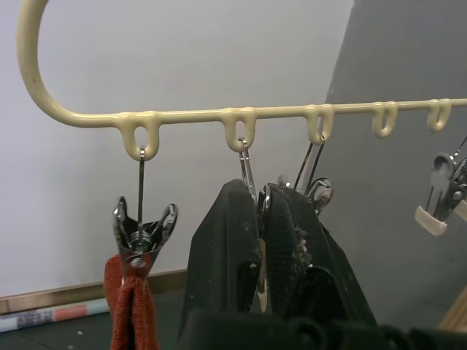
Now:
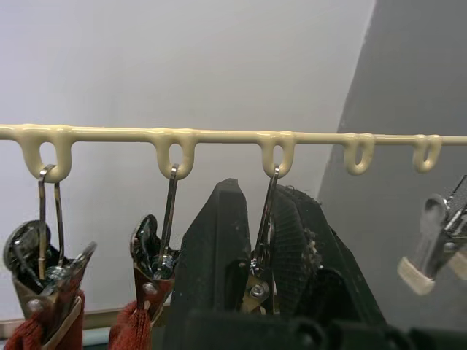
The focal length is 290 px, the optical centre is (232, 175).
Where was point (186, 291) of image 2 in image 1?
on the gripper
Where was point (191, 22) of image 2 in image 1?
out of view
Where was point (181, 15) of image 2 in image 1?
out of view
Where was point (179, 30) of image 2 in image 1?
out of view
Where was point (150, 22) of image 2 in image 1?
out of view
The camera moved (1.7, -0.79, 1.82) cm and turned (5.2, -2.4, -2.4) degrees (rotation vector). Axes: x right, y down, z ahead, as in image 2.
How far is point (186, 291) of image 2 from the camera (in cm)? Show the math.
Same point in image 1: it moves with the camera, so can't triangulate
Estimated depth ≈ 6.0 cm
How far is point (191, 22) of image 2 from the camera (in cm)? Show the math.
Same point in image 1: out of view, so can't triangulate
Estimated depth ≈ 50.2 cm
